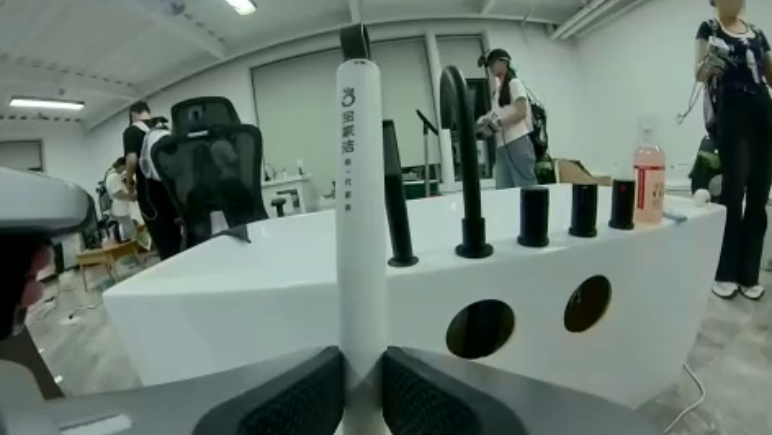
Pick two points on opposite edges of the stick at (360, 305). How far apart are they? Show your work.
Real span ≈ 2.0 cm
Edge pixels: (338, 306), (386, 305)
Apparent span = √((386 - 338)² + (306 - 305)²) = 48 px
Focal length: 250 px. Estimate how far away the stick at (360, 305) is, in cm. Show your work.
Distance = focal length × real span / apparent span = 250 × 2.0 / 48 = 10.4 cm
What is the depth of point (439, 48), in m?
2.974
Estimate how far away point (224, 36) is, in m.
2.544
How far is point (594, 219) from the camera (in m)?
0.304
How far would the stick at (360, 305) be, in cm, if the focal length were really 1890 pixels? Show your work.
Distance = focal length × real span / apparent span = 1890 × 2.0 / 48 = 78.8 cm
